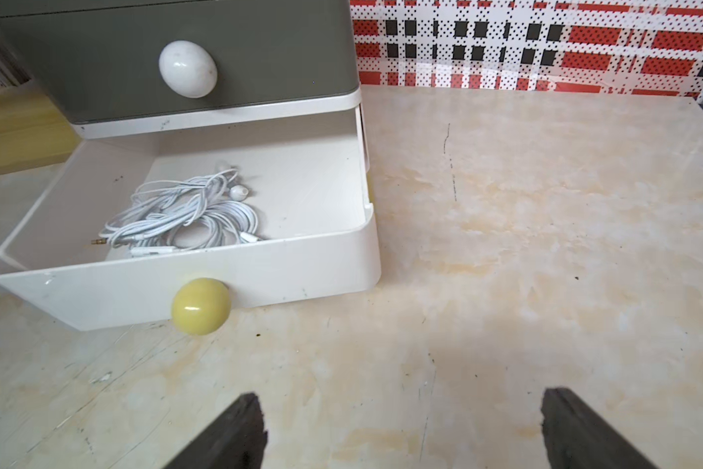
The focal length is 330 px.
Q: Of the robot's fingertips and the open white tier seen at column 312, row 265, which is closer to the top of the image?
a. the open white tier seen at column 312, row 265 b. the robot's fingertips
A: a
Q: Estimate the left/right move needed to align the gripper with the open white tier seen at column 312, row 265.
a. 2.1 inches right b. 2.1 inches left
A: b
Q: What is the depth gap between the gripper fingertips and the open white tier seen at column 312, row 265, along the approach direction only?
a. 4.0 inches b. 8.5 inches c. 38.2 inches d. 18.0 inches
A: a
